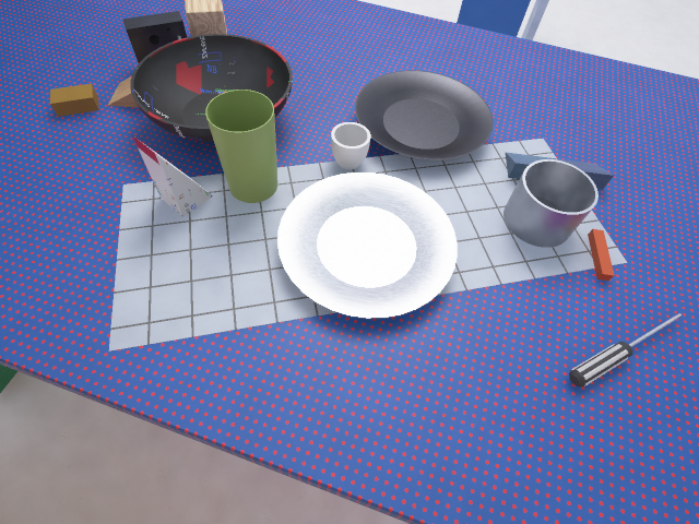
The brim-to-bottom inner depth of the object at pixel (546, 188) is 0.058 m.
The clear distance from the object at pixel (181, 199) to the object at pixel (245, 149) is 0.020 m.
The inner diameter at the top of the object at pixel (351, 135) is 0.041 m.
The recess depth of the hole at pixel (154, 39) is 0.018 m.
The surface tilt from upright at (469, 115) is 63°.
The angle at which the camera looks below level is 56°.
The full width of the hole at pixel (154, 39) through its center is 0.014 m.
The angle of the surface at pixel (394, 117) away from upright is 90°.
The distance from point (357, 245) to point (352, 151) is 0.119 m.
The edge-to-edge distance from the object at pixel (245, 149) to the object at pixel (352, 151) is 0.071 m.
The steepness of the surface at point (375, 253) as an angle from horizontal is 0°.
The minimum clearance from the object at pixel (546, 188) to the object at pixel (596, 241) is 0.020 m.
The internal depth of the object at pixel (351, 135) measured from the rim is 0.039 m.
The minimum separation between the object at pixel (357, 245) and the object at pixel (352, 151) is 0.015 m.
